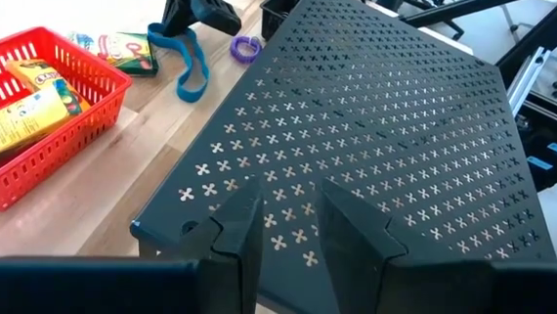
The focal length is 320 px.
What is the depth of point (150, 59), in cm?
37.9
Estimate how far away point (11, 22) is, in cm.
37.7
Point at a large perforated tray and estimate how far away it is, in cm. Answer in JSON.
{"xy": [362, 107], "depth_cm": 22.7}
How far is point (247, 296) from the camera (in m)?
0.072
